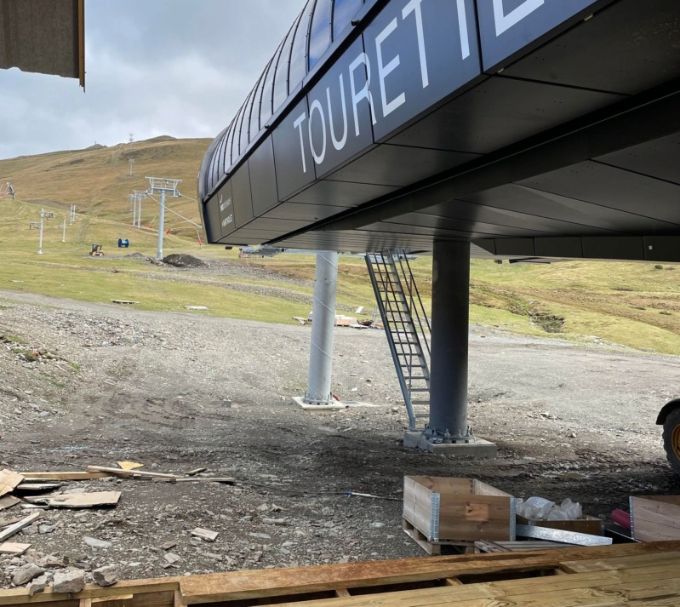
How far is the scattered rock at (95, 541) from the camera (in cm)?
666.4
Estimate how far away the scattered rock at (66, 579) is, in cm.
358.4
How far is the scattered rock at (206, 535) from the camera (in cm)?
719.9
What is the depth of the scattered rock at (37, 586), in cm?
362.1
